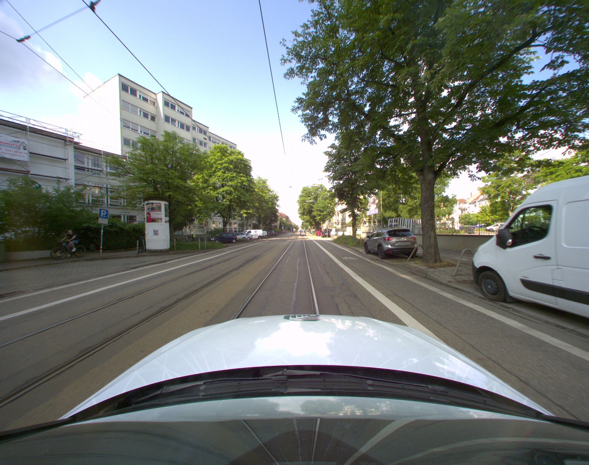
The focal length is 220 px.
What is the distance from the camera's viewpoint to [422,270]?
825cm

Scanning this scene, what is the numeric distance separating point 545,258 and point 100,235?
25.8 metres

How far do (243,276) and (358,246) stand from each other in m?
13.8

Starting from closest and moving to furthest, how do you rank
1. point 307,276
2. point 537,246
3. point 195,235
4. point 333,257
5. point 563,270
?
point 563,270 → point 537,246 → point 307,276 → point 333,257 → point 195,235

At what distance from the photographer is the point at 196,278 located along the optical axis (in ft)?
24.5

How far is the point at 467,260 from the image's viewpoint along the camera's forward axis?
18.2 feet

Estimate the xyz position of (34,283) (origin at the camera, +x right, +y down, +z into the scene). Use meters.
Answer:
(-9.02, 1.77, 7.53)

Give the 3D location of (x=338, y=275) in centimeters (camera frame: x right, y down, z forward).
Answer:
(135, 150, 749)

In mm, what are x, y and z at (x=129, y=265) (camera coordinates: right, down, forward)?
(-8849, 1794, 11541)

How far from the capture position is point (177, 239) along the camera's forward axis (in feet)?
59.8

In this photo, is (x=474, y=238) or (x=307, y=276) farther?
(x=307, y=276)

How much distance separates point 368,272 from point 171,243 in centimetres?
1588

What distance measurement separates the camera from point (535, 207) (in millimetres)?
3959

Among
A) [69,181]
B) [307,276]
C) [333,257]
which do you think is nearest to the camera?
[307,276]

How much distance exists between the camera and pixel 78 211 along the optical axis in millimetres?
13629

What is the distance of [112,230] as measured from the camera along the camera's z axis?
61.0ft

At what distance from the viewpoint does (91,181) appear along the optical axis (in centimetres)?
2689

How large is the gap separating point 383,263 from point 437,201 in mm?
36867

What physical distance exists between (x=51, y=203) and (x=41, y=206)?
3.52ft

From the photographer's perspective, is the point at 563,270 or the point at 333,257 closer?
the point at 563,270

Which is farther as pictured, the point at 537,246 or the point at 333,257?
the point at 333,257

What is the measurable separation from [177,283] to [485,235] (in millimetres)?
8567

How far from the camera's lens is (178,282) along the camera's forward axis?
7.04 meters
